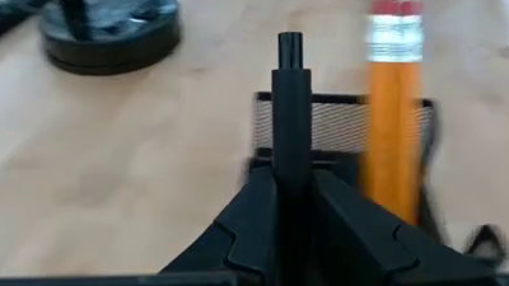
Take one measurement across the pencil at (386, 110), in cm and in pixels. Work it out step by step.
Real size ≈ 1.4 cm
Edge pixels: (368, 110), (419, 111)
Size in pixels = √((419 − 368)² + (111 − 110)²) = 51 px
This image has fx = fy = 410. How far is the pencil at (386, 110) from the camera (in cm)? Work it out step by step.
Distance from the camera = focal length × real size ÷ size in pixels = 410 × 1.4 ÷ 51 = 11.3 cm
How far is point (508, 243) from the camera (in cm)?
21.9
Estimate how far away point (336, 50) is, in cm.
37.5
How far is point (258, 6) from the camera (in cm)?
44.4
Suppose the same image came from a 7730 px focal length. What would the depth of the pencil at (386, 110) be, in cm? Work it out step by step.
Distance from the camera = focal length × real size ÷ size in pixels = 7730 × 1.4 ÷ 51 = 212.2 cm
